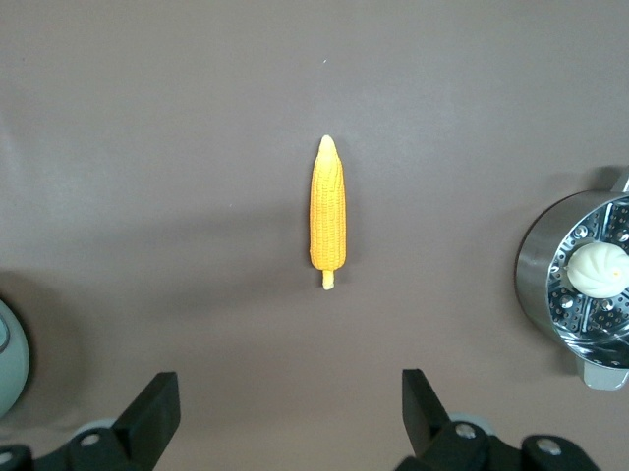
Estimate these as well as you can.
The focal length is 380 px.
(1) Which ways, and how much each, should the gripper shift so its fingertips land on the corn?
Solution: Right 1.1 inches, then up 3.3 inches, then forward 13.6 inches.
